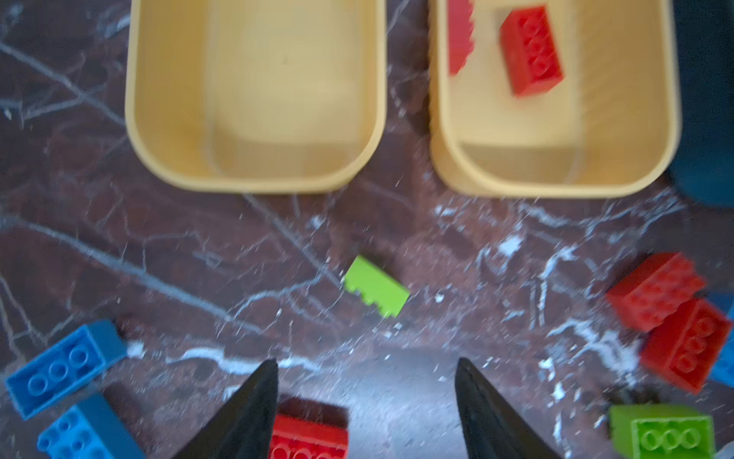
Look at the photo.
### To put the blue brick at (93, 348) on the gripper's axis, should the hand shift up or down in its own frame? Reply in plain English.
Move down.

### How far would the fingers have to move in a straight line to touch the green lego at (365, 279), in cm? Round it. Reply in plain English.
Looks like 10 centimetres.

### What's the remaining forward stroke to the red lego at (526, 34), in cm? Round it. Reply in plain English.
Around 20 centimetres forward.

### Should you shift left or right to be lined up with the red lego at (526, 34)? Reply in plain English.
The red lego at (526, 34)? right.

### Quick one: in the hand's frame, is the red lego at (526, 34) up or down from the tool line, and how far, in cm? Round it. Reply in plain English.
The gripper should go 13 centimetres up.

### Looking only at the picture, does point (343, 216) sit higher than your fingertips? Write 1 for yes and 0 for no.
1.

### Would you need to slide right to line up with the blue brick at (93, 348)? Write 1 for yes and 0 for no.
0

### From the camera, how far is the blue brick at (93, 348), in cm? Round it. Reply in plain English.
About 19 centimetres.

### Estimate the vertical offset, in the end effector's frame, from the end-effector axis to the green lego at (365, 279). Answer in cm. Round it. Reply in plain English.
You'd move 3 centimetres down.

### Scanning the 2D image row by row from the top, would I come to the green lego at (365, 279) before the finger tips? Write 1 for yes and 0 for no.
1.

